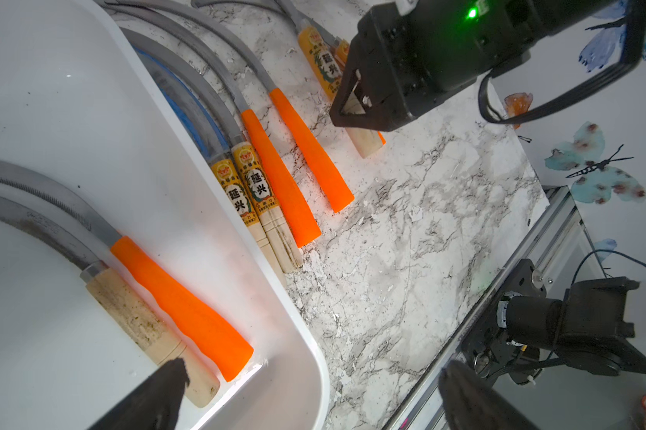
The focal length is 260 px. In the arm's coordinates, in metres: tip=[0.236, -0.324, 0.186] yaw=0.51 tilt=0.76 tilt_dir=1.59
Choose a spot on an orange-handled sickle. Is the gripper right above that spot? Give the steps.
Orange-handled sickle: at (218, 340)
Where the gripper would land: (235, 311)
Offset right in the image ≈ -0.015 m
Offset up in the image ≈ -0.021 m
Image right, in the arm's axes = (cos(yaw), sin(yaw)) = (cos(0.51), sin(0.51)) = (0.873, 0.488)
Image up, in the arm's axes = (-sin(yaw), cos(yaw)) = (-0.488, 0.873)
Move = offset right × image right + offset up × image up = -0.015 × (0.873, 0.488) + (-0.021) × (-0.488, 0.873) = (-0.003, -0.026) m
Goal = tip + move = (0.236, -0.324) + (-0.003, -0.026) = (0.233, -0.350) m
Distance to move = √((-0.003)² + (-0.026)²) = 0.026 m
Lined up (within 0.02 m)? 0.026 ≥ 0.02, so no
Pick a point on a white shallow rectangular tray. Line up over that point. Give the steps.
White shallow rectangular tray: at (48, 99)
Where the gripper would land: (235, 311)
Offset right in the image ≈ -0.157 m
Offset up in the image ≈ 0.166 m
Image right, in the arm's axes = (cos(yaw), sin(yaw)) = (cos(0.51), sin(0.51)) = (0.873, 0.488)
Image up, in the arm's axes = (-sin(yaw), cos(yaw)) = (-0.488, 0.873)
Move = offset right × image right + offset up × image up = -0.157 × (0.873, 0.488) + 0.166 × (-0.488, 0.873) = (-0.218, 0.068) m
Goal = tip + move = (0.236, -0.324) + (-0.218, 0.068) = (0.018, -0.256) m
Distance to move = √((-0.218)² + 0.068²) = 0.228 m
Lined up to begin with (within 0.02 m)? 0.228 ≥ 0.02, so no
